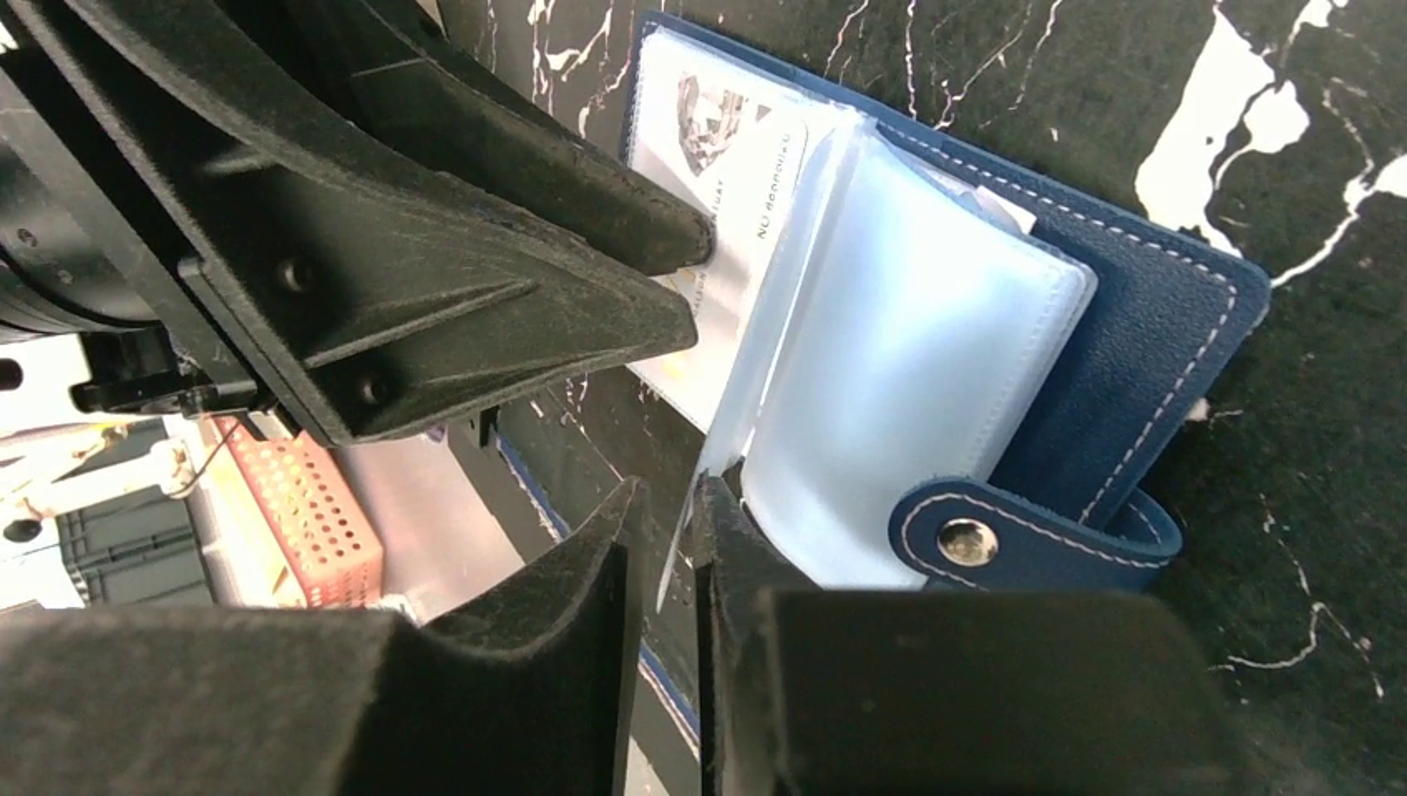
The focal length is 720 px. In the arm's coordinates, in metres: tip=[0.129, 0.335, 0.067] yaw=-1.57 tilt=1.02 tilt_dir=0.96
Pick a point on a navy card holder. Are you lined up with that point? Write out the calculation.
Navy card holder: at (1052, 526)
Going straight down, the gripper lands at: (784, 450)
Offset right in the picture ~ 0.065 m
Offset up in the picture ~ 0.011 m (measured in the arm's xy plane; from this camera angle, the point appears below the landing spot)
Picture right, in the arm's axes = (cos(yaw), sin(yaw)) = (cos(-1.57), sin(-1.57)) = (0.001, -1.000)
Picture up, in the arm's axes = (-sin(yaw), cos(yaw)) = (1.000, 0.001)
Move = offset right * picture right + offset up * picture up = 0.065 * (0.001, -1.000) + 0.011 * (1.000, 0.001) = (0.011, -0.065) m
Target = tip + move = (0.129, 0.335) + (0.011, -0.065) = (0.140, 0.270) m
Distance to move = sqrt(0.011**2 + (-0.065)**2) = 0.066 m
Lined up (within 0.02 m)? 0.066 >= 0.02, so no
